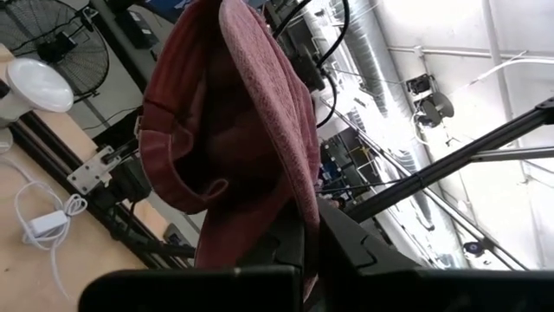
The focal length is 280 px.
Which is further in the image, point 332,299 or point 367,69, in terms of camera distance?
point 367,69

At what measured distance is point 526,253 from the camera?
3.608 m

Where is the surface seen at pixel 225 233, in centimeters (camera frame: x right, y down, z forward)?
(-2.3, 3.2, 12.2)

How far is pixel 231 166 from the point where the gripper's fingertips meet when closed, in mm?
39

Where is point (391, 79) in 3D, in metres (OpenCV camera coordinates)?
(1.829, -1.296, 4.546)

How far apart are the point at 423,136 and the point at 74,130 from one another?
474.1 cm

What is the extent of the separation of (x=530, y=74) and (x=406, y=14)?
67.97 inches

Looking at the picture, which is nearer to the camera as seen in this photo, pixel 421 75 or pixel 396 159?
pixel 421 75

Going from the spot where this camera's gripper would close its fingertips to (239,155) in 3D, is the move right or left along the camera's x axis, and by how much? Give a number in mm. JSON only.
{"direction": "left", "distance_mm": 28}

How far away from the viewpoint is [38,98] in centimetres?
43.2

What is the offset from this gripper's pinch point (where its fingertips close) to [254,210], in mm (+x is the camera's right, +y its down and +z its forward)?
(-21, 3, 11)

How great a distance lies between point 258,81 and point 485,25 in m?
3.399

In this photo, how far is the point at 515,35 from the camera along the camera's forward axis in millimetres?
2401

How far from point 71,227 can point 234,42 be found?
2.080ft

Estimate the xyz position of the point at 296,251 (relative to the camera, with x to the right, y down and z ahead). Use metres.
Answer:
(0.004, 0.021, 0.065)

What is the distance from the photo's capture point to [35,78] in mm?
440

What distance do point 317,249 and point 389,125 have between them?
16.832ft

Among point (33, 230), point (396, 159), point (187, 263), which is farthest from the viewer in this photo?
point (396, 159)

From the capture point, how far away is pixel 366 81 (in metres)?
4.838

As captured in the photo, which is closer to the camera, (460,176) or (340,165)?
(460,176)

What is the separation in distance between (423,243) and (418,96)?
106.79 inches

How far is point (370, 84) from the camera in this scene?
4.804 metres

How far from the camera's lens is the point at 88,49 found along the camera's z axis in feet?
5.547

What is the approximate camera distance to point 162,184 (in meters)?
0.112

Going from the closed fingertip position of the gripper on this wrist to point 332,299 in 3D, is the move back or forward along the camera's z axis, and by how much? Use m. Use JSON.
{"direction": "back", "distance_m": 0.035}

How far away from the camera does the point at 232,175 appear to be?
0.422 feet

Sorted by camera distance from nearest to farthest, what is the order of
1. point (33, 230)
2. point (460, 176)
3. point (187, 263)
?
point (33, 230) → point (187, 263) → point (460, 176)
